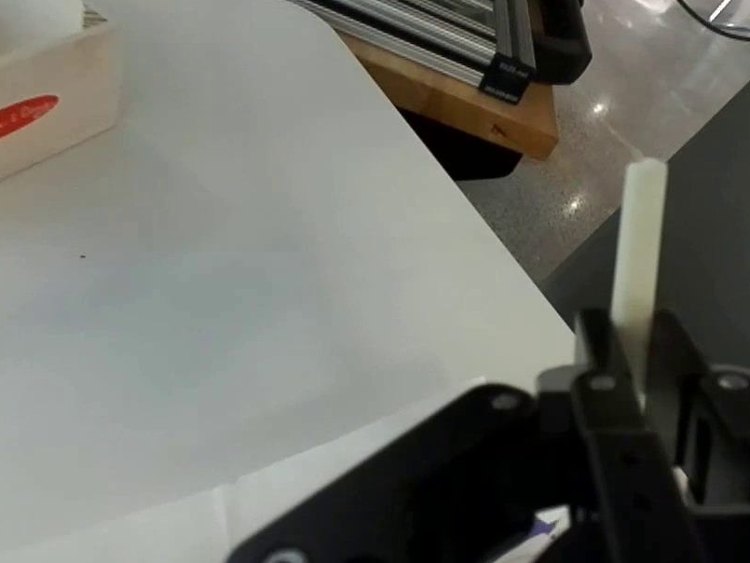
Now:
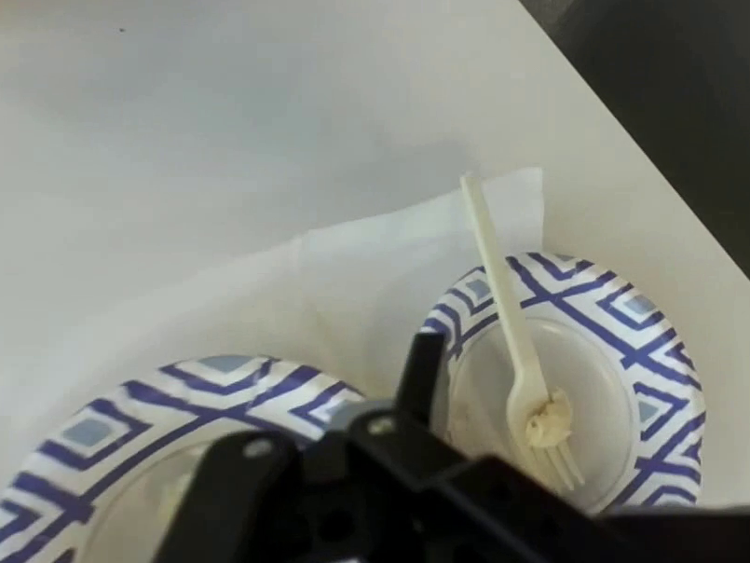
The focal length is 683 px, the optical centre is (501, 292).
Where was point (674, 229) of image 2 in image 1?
hidden
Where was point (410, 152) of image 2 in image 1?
[380, 406]
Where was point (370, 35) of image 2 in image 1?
[352, 280]
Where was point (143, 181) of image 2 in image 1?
[54, 424]
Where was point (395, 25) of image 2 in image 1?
[380, 272]
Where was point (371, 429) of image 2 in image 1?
on the gripper
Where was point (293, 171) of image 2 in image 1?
[239, 421]
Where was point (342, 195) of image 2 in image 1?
[292, 452]
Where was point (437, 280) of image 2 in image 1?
hidden
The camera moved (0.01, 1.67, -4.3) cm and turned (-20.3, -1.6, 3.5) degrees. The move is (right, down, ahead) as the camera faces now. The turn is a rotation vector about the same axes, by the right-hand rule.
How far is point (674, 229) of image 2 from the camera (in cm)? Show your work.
Same point in image 1: hidden, so can't triangulate
Estimated depth ≈ 42.7 cm
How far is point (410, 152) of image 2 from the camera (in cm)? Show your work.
Same point in image 1: (380, 406)
Lens distortion: small
Corrected for the turn = (380, 406) rotated by (20.3, 1.6, -3.5) degrees = (399, 168)
Disparity in y = 168 - 152 = 16 px
Pixels from centre = 168 - 292 = -124 px
Depth = (focal length × move down - pixels from centre × move ahead) / disparity = (683 × 1.67 - (-124) × (-4.3)) / 16 = (1140.61 - 533.2) / 16 = 607.41 / 16 = 38.0 cm
